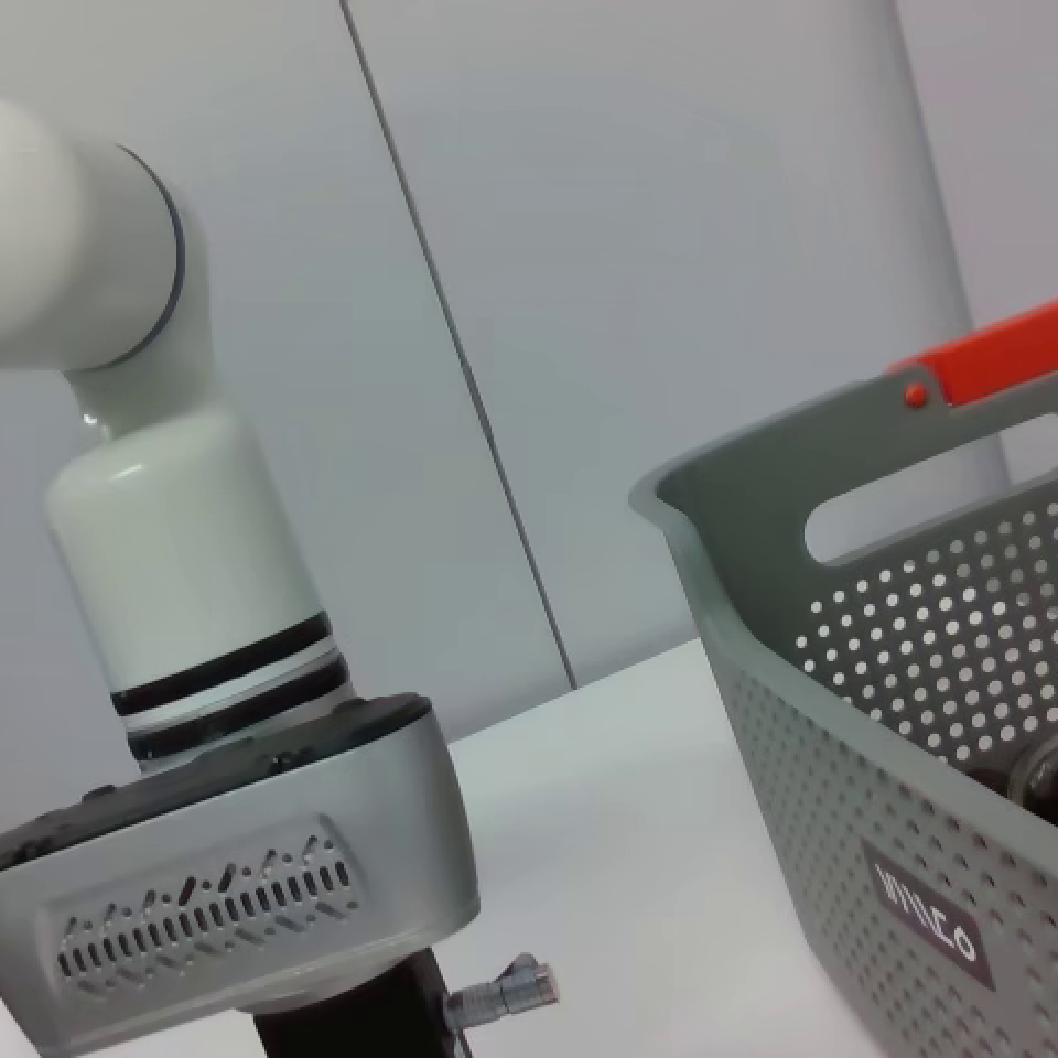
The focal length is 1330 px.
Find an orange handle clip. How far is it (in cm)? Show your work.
Pixel: (970, 364)
Endpoints: (973, 331), (997, 393)
Size in the image = √((997 − 973)² + (393 − 331)²) = 66 px
True size ≈ 2.6 cm
Depth = focal length × true size / size in the image = 1330 × 2.6 / 66 = 52.4 cm
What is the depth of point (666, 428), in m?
0.79
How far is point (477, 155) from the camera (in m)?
0.73
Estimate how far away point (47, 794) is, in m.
0.79
